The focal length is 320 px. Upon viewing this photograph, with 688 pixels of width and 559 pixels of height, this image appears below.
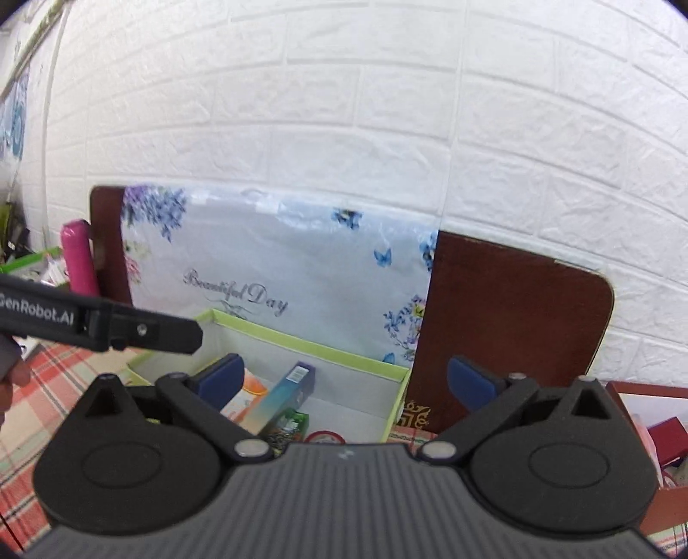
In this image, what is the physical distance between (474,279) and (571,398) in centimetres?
24.0

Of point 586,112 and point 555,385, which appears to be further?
point 555,385

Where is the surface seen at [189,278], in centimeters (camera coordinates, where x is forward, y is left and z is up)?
(41.6, 21.8, 0.0)

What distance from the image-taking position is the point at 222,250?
38.1 cm

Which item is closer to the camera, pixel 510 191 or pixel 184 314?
pixel 510 191

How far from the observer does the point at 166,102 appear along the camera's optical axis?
1.221 ft

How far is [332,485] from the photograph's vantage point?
4.7cm

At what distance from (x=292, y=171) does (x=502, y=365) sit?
1.042ft

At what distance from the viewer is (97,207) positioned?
47.5cm

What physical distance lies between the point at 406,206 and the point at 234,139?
0.747ft

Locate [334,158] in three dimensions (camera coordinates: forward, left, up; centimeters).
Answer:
(32.7, 1.0, 12.8)

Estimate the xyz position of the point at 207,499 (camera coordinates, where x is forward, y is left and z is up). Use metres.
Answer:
(0.040, 0.023, -0.036)

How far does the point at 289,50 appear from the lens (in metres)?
0.299

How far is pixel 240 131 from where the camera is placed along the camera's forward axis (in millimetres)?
350

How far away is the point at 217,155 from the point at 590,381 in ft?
1.404

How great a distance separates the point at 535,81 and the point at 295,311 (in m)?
0.369

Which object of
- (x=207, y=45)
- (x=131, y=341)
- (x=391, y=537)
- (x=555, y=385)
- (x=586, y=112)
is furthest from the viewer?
(x=207, y=45)

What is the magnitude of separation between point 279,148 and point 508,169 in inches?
9.85

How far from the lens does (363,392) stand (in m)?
0.363

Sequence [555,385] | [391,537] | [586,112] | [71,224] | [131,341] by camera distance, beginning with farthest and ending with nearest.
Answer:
[71,224]
[555,385]
[586,112]
[131,341]
[391,537]

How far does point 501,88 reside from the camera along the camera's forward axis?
0.810 feet

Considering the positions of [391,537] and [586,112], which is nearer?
[391,537]

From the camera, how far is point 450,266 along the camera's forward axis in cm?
30.0
